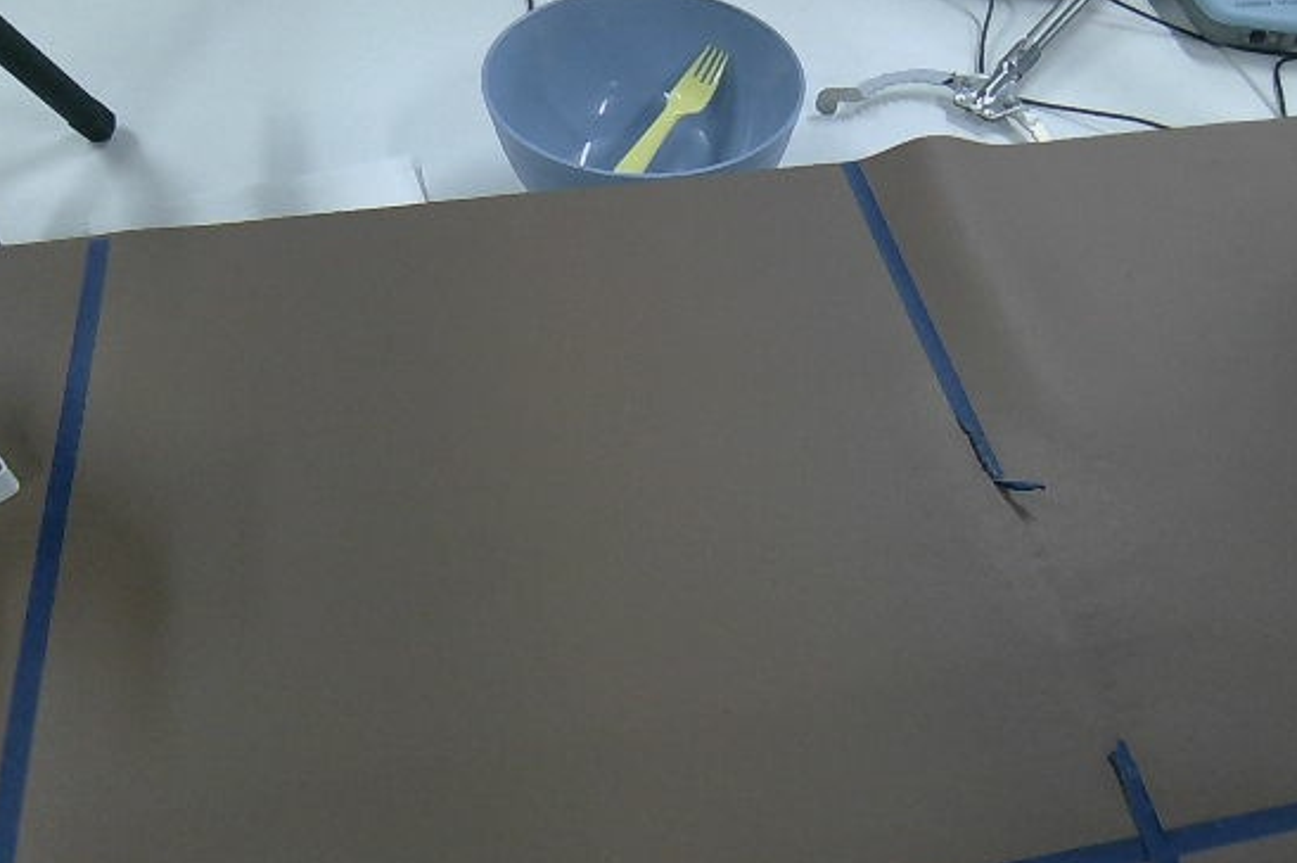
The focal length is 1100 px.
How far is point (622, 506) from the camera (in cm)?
47.6
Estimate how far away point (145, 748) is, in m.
0.404
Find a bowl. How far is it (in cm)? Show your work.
Pixel: (582, 72)
Endpoints: (485, 98), (799, 68)
Size in the image = √((799 - 485)² + (98 - 68)²) = 315 px
Physical size ≈ 19.5 cm
Distance from the camera = focal length × physical size / size in the image = 1100 × 19.5 / 315 = 68.1 cm
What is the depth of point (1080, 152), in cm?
63.3
